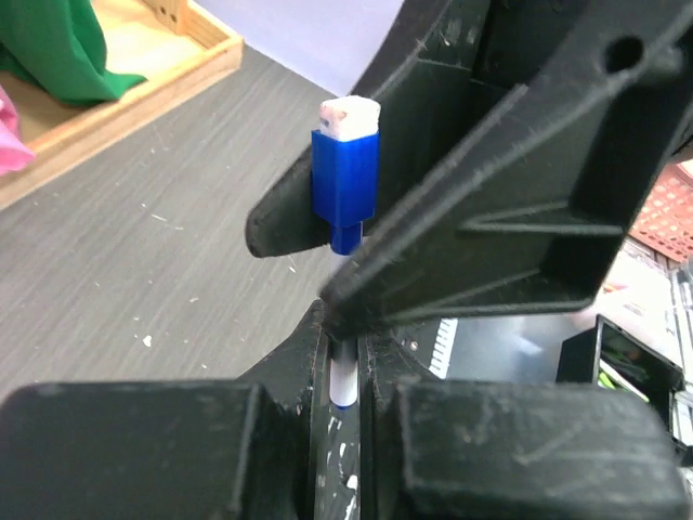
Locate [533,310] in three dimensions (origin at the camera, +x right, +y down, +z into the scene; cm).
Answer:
(5.0, 1.3, 11.3)

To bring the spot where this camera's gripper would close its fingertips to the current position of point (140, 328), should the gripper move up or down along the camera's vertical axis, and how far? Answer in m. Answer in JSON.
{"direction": "down", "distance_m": 0.053}

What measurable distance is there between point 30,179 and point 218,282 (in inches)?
8.95

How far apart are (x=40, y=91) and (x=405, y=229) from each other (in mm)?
620

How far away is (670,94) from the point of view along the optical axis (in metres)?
0.09

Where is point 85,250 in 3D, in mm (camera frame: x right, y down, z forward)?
(-284, -12, 456)

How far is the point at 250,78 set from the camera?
0.68m

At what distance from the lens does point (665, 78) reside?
0.299ft

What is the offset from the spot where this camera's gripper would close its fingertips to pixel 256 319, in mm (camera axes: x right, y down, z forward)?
(-102, 49, 339)

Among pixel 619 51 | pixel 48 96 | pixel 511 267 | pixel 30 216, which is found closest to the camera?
pixel 619 51

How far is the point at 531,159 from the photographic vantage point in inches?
3.53

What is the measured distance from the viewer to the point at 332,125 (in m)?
0.10

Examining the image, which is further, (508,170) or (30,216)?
(30,216)

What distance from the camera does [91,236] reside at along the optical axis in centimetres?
46.7

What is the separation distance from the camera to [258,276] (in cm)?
51.6

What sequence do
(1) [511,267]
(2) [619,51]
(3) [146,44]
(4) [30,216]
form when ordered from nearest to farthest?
(2) [619,51]
(1) [511,267]
(4) [30,216]
(3) [146,44]

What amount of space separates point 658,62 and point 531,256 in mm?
51

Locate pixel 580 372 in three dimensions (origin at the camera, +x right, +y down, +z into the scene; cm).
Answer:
(30.5, 14.4, 54.9)

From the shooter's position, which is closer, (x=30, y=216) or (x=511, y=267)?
(x=511, y=267)

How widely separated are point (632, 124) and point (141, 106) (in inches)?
22.46

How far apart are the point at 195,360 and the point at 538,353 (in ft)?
1.54

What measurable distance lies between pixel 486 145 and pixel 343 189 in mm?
34

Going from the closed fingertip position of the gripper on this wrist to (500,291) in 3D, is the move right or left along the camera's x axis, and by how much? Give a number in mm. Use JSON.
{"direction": "right", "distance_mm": 43}

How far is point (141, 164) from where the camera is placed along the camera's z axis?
1.753 ft

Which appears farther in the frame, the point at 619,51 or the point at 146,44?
the point at 146,44

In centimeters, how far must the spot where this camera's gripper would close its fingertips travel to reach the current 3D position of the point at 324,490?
34.8

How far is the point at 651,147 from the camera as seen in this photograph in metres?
0.10
